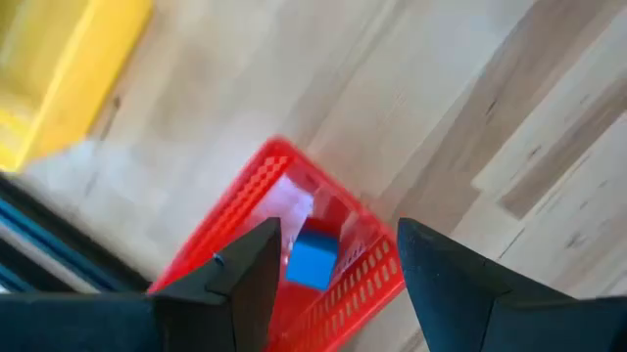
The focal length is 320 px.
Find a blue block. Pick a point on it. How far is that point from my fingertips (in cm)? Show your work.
Where the fingertips would meet: pixel (345, 234), depth ~ 11.0 cm
Blue block: pixel (313, 259), depth ~ 21.5 cm
Ahead = object depth - fingertip depth = 21.5 - 11.0 = 10.5 cm
Right of the fingertips ~ -1.1 cm
Down from the fingertips ~ 3.5 cm
Straight-line distance = sqrt(ahead**2 + right**2 + down**2) = sqrt(10.5**2 + (-1.1)**2 + 3.5**2) = 11.1 cm
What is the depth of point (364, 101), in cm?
22.5
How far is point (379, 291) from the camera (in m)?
0.19
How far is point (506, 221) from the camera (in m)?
0.23
